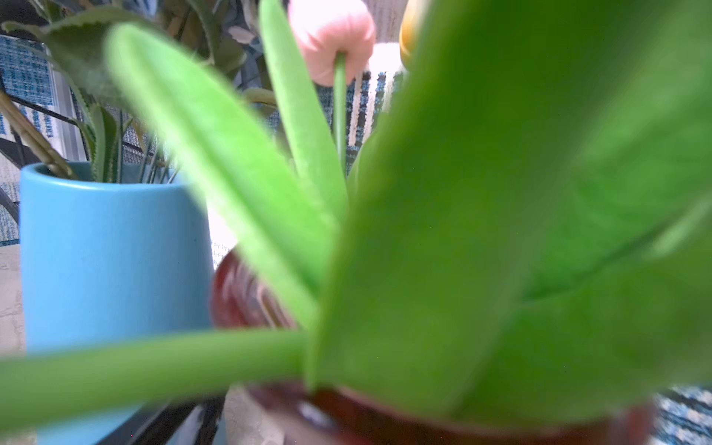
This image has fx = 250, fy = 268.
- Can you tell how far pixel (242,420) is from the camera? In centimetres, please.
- 23.6cm
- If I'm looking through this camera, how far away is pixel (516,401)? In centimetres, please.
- 6.3cm
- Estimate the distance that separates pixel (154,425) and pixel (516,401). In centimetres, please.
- 8.9cm
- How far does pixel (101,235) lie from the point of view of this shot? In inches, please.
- 4.2in
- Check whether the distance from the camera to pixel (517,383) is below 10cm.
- yes
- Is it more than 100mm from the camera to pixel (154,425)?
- no
